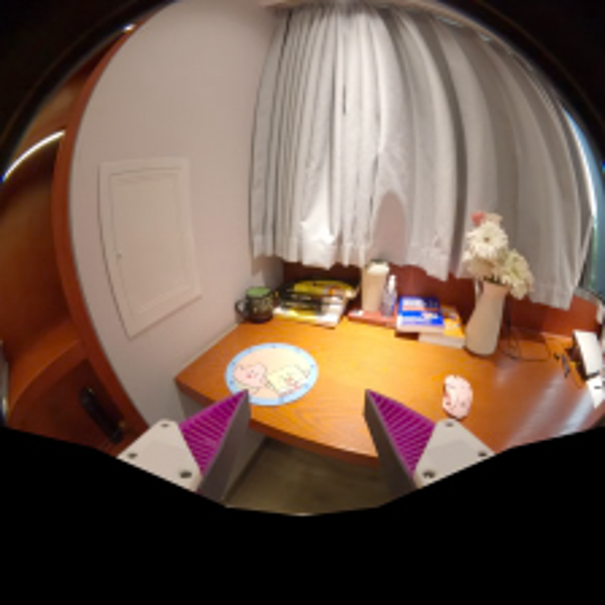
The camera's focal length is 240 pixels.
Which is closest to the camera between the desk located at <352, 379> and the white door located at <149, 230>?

white door

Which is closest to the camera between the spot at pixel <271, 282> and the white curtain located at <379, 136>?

white curtain located at <379, 136>

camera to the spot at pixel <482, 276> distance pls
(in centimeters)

48.0

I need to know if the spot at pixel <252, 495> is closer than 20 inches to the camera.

no

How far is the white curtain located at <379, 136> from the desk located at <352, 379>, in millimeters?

632

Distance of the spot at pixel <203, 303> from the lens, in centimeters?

59.4

